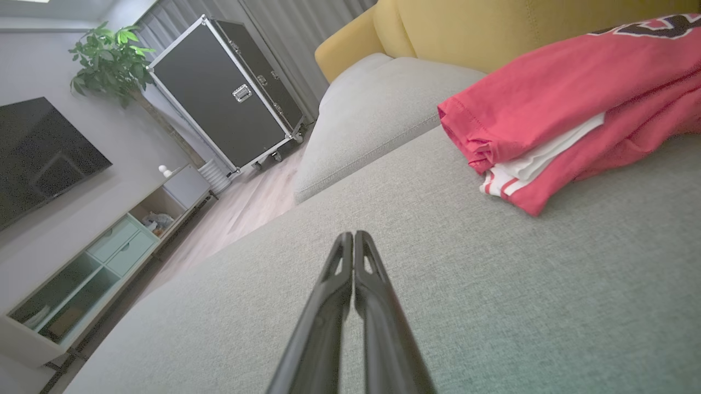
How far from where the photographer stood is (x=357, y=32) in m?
2.312

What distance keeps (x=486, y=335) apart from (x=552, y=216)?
9.3 cm

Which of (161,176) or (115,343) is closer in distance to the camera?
(115,343)

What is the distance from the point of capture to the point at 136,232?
2027mm

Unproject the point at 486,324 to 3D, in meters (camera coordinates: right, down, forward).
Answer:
(0.077, 0.061, 0.153)

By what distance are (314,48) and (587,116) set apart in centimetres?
356.5

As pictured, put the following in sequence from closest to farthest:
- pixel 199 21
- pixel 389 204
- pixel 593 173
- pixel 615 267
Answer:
1. pixel 615 267
2. pixel 593 173
3. pixel 389 204
4. pixel 199 21

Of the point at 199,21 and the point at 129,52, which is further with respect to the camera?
the point at 129,52

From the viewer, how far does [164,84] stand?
2314 millimetres

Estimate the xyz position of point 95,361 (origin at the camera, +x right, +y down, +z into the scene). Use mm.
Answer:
(-433, 243, 435)

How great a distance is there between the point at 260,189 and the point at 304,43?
1963mm

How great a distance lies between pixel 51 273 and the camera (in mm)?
1578

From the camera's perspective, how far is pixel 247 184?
273.6 centimetres

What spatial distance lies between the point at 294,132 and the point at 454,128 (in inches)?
104.83

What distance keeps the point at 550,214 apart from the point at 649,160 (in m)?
0.073

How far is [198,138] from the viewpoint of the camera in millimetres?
3448

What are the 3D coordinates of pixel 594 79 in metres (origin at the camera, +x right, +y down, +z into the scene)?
(0.173, -0.099, 0.184)

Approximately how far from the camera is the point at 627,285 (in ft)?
0.427

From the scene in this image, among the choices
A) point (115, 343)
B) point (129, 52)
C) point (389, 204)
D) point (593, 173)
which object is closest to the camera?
point (593, 173)

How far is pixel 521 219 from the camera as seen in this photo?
18.9 centimetres

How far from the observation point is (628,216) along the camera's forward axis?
0.153 m

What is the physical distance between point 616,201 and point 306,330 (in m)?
0.205

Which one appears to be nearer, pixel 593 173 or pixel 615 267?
pixel 615 267
